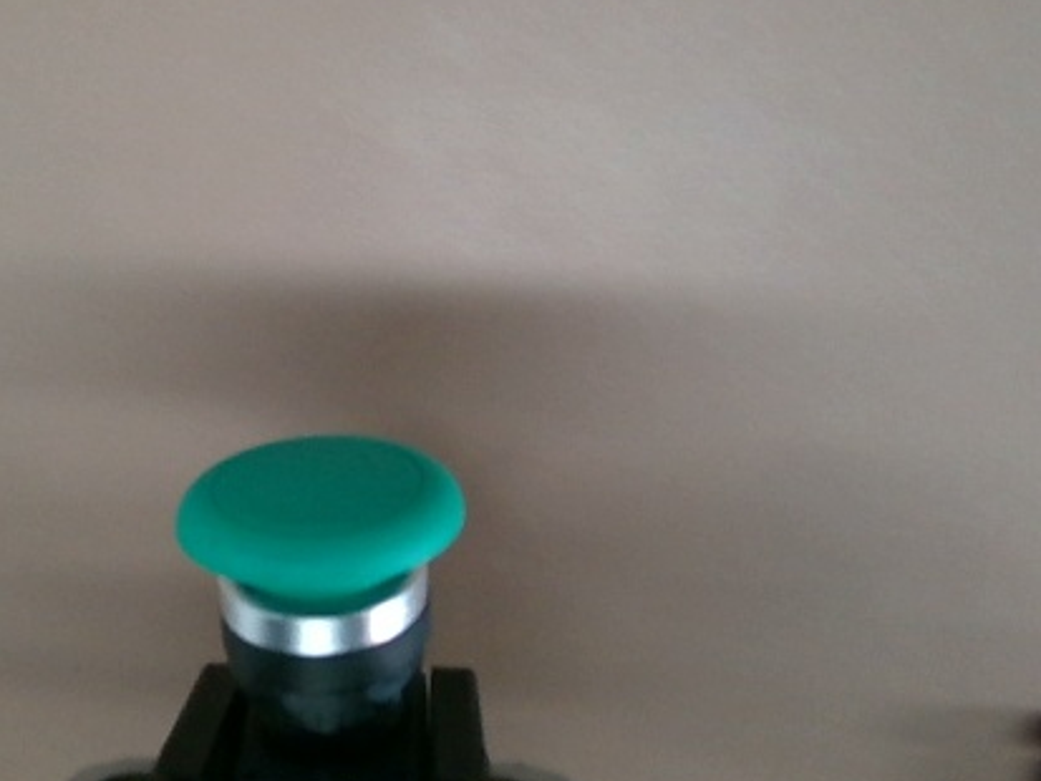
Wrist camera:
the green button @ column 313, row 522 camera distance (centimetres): 14
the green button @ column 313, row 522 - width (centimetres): 4
